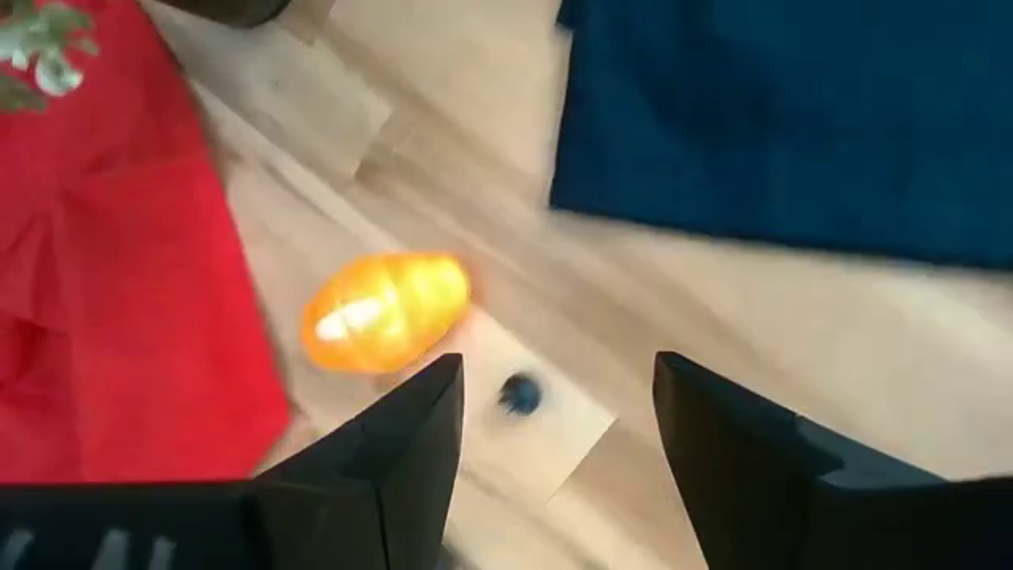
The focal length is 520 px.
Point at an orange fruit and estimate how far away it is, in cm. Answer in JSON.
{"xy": [383, 311], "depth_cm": 18.0}
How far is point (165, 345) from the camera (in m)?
0.212
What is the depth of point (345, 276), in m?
0.188
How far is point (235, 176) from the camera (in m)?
0.235
